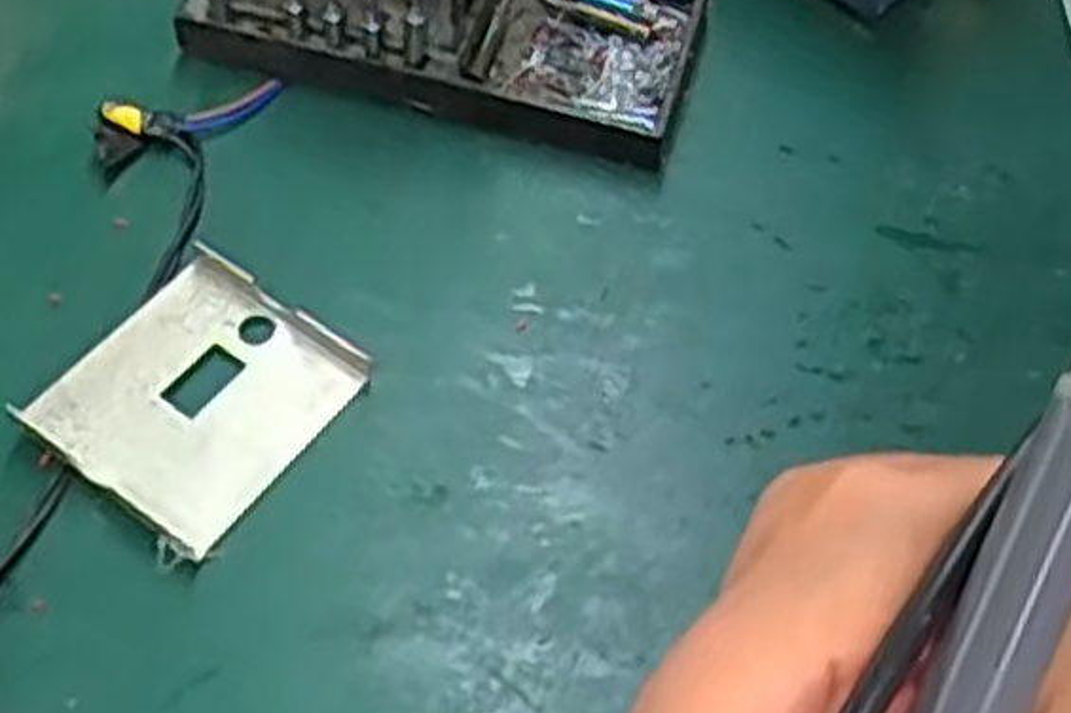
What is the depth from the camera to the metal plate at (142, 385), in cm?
36.9
